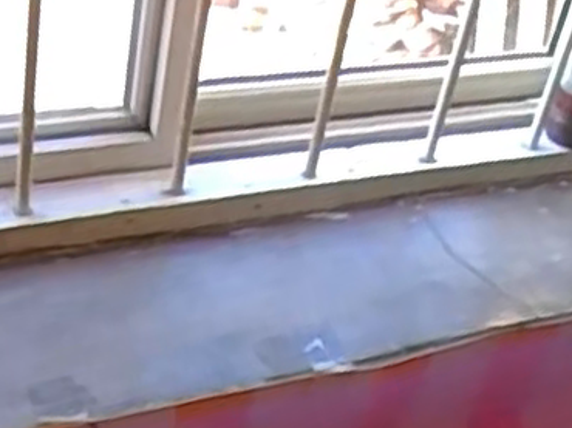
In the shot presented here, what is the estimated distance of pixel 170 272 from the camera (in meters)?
1.04

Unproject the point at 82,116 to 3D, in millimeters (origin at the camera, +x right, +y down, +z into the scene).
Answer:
(-215, -103, 1081)

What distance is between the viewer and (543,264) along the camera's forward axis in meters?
1.14

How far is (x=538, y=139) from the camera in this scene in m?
1.26

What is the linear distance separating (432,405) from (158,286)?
29.4cm

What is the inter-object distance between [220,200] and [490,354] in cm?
31.8

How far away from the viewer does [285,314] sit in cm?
101.2

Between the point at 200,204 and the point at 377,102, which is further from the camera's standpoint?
the point at 377,102

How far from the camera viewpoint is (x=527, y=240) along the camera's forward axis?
1.16m

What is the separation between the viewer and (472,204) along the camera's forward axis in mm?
1196

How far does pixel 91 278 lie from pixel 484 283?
15.63 inches

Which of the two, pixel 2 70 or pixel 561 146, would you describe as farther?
pixel 561 146

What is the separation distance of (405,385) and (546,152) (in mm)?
401

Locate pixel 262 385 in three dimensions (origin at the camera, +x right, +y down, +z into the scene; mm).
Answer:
(-22, 151, 925)

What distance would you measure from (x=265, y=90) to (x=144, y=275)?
286 millimetres

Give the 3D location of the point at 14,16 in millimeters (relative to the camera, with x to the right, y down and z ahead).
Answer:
(-286, -208, 1067)

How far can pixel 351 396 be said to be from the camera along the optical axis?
3.233ft

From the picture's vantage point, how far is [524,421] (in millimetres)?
1092

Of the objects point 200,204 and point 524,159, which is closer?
point 200,204

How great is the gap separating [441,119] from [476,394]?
335 millimetres

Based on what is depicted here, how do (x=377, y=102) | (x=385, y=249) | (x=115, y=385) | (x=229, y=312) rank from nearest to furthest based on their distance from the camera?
(x=115, y=385) < (x=229, y=312) < (x=385, y=249) < (x=377, y=102)

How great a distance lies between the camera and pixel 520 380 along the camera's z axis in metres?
1.08

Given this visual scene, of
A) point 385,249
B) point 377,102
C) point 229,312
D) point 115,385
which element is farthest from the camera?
point 377,102
